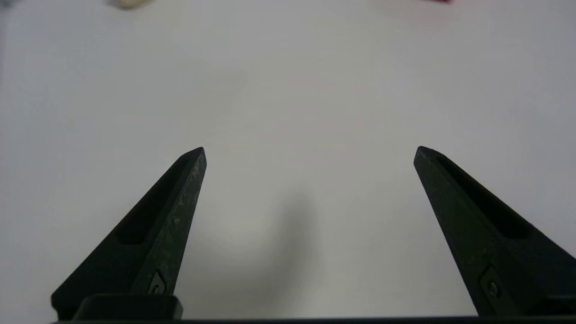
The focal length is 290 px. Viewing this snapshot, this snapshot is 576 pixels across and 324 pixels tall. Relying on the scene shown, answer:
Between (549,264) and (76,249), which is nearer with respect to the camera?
(549,264)

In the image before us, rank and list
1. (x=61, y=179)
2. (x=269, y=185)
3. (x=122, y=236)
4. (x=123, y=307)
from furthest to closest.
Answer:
1. (x=61, y=179)
2. (x=269, y=185)
3. (x=122, y=236)
4. (x=123, y=307)

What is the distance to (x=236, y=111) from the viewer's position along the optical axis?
0.970ft

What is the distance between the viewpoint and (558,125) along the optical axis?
0.802 ft

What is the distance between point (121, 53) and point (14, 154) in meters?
0.164

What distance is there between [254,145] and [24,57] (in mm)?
349

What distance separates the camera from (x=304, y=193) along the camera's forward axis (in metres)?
0.255

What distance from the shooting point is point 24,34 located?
1.297 feet

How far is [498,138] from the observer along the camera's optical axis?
0.808ft

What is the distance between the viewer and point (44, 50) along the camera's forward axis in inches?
14.87

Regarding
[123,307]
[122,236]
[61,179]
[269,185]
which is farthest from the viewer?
[61,179]

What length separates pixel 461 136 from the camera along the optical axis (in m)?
0.252

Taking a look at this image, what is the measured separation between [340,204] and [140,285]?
197 mm

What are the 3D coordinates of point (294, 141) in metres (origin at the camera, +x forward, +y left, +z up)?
(0.273, -0.009, 0.017)

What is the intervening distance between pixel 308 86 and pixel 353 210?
0.131 meters

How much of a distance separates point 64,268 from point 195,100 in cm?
20.0

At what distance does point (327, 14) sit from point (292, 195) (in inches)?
8.21

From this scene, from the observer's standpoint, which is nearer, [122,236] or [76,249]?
[122,236]

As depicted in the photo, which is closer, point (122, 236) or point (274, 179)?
point (122, 236)

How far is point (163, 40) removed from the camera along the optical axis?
35.0 centimetres

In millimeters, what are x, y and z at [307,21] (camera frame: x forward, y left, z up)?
(324, -25, 155)

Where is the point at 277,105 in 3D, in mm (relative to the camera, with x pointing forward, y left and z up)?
(290, 8, 54)

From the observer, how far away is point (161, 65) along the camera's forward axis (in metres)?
0.335
